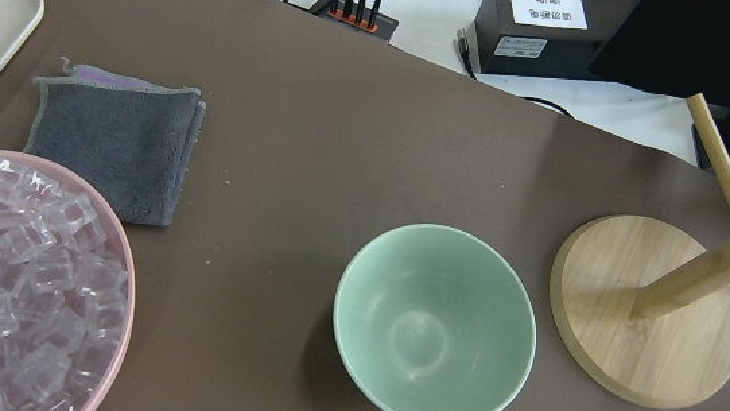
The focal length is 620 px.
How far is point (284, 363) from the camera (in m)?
0.440
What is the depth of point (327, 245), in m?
0.484
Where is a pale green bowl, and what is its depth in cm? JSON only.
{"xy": [433, 313], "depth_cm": 45.3}
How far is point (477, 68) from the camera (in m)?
0.710
